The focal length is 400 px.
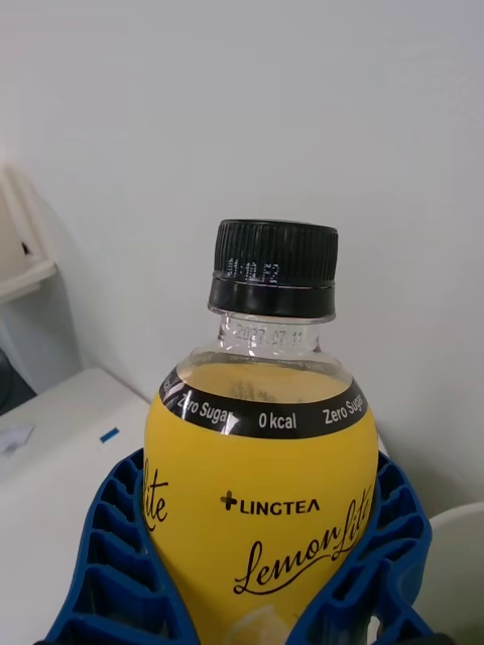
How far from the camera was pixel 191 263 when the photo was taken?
480 millimetres

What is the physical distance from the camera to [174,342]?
1.928 feet

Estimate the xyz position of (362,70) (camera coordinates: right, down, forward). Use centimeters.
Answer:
(8.1, -16.9, 26.0)

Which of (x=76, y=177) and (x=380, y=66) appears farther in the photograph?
(x=76, y=177)

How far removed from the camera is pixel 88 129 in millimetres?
505

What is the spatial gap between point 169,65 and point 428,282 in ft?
1.017

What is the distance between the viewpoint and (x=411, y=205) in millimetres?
274

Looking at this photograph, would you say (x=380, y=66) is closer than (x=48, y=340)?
Yes

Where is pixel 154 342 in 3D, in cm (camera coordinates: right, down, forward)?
(-13.6, 3.0, 63.0)

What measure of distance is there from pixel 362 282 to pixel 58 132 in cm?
48.8

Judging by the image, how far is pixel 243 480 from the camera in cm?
8.6

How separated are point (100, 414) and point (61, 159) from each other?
469 millimetres

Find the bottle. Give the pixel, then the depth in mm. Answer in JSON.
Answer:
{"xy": [264, 474], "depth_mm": 86}

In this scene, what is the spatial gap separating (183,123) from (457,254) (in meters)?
0.284

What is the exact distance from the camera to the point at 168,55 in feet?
1.213

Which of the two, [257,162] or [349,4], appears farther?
[257,162]

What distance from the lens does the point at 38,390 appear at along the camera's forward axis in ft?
4.086

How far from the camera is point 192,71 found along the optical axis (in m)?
0.357
